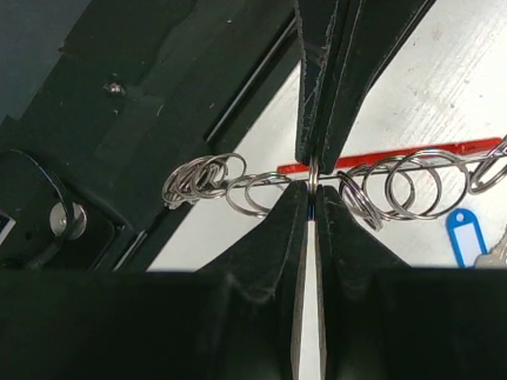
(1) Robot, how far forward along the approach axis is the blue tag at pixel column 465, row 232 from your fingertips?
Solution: 8 cm
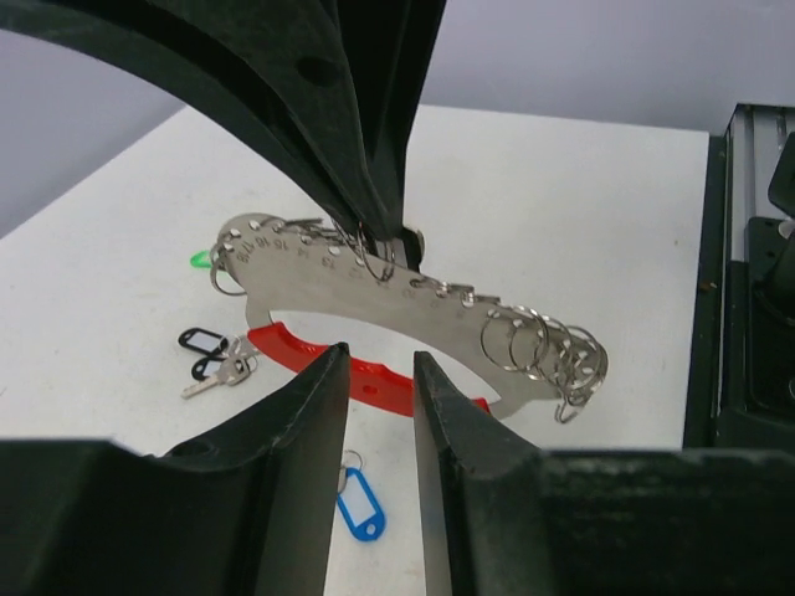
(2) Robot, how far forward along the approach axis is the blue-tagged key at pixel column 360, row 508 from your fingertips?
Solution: 1 cm
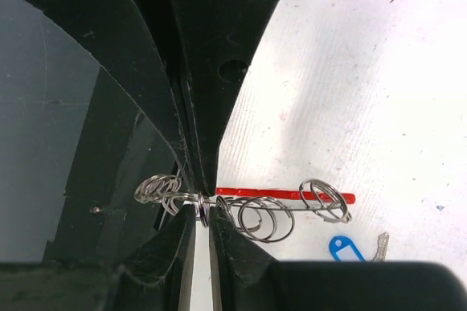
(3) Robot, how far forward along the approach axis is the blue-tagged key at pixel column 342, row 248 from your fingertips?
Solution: 5 cm
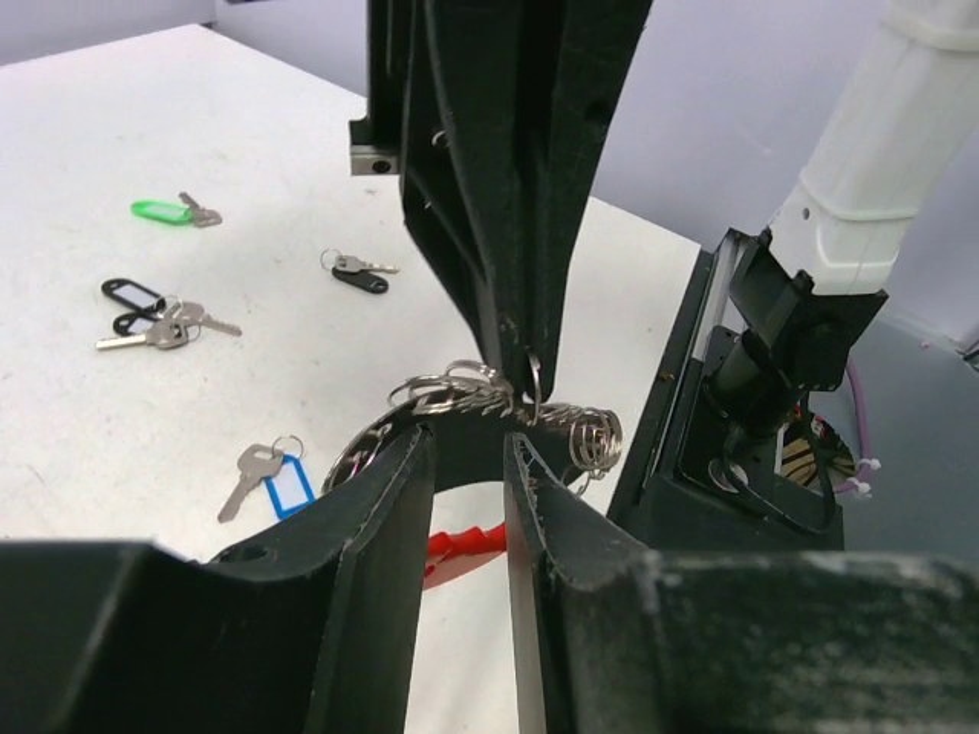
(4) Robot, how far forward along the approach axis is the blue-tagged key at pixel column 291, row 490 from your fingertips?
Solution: 8 cm
